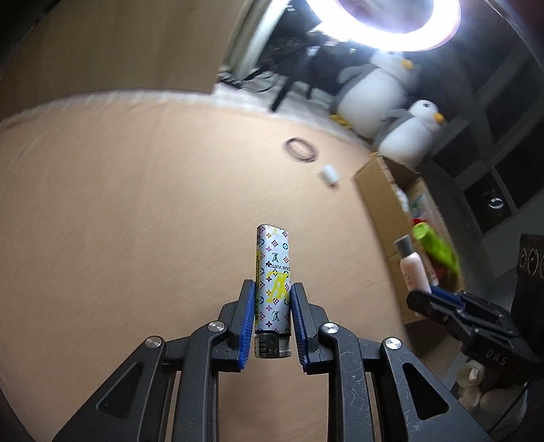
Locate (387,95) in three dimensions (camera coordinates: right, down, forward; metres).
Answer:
(0.260, -0.312, 0.350)

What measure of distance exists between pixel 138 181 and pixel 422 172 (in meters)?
0.87

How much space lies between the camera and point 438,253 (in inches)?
9.58

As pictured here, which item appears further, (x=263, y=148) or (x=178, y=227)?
(x=263, y=148)

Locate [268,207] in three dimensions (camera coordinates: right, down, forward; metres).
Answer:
(-0.006, -0.026, 0.223)

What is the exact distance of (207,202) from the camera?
19.6cm

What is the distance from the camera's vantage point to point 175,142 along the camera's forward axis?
0.695ft

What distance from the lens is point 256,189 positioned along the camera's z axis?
0.750 ft

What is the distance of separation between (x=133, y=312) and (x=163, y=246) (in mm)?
61

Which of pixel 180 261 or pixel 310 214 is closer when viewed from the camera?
pixel 180 261

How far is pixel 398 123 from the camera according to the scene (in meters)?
0.35

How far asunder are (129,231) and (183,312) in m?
0.08

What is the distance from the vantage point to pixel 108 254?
13.2cm

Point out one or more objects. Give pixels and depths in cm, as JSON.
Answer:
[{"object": "tan tabletop", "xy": [136, 204], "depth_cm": 16.2}]

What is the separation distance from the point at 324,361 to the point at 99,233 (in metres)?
0.19

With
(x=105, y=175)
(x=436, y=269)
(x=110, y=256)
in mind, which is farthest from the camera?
(x=436, y=269)

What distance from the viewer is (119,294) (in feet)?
0.41

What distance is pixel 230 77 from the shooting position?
34.8 cm
